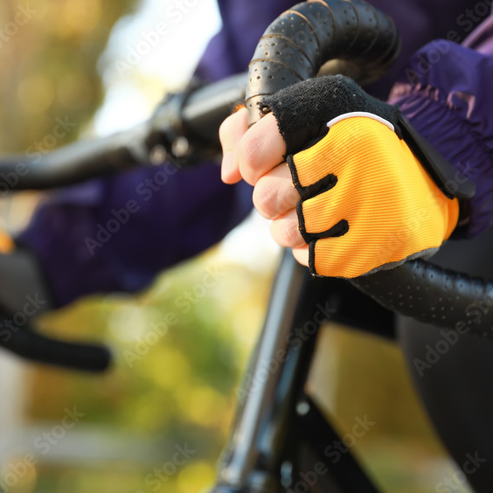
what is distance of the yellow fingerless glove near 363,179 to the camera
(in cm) The depth is 39.2 centimeters.
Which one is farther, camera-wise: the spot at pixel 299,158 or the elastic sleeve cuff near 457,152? The elastic sleeve cuff near 457,152, I'd say.
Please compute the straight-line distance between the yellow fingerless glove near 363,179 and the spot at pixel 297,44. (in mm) approx 74 millimeters
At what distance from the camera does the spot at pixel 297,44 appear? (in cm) About 42.1 centimeters from the camera.
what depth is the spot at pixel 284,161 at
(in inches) About 15.8 inches from the camera.
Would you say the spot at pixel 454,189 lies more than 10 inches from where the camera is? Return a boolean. true
